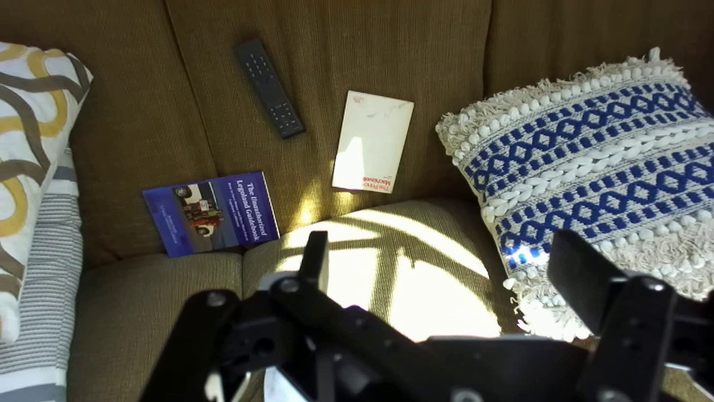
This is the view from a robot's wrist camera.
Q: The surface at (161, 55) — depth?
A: ~69.2 cm
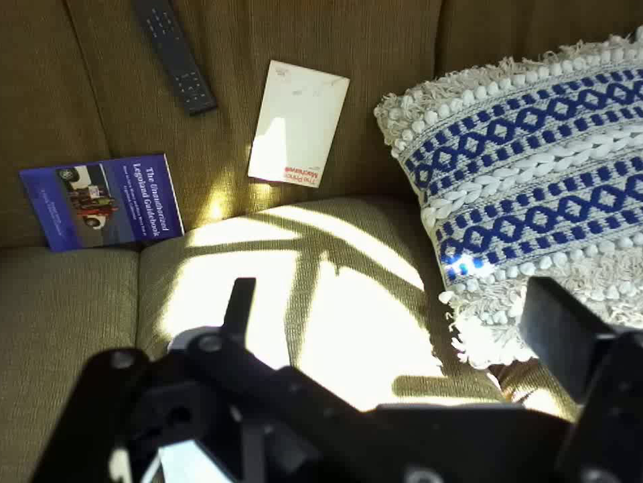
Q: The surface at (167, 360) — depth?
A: ~11.5 cm
